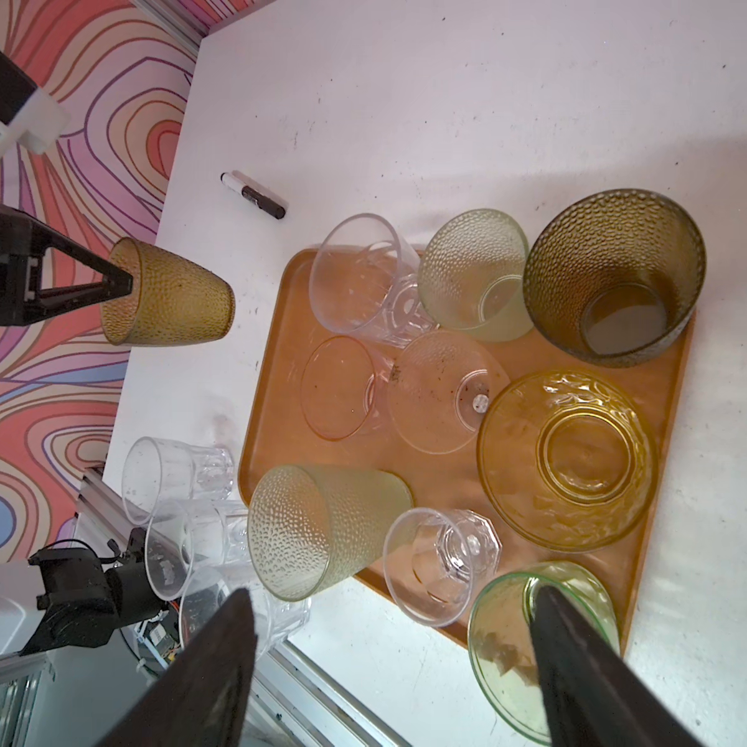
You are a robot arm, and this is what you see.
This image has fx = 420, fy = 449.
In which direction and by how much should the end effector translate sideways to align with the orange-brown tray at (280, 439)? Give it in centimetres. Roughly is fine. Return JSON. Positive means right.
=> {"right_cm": -11}
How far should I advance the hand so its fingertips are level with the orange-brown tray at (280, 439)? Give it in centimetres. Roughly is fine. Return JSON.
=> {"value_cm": 31}
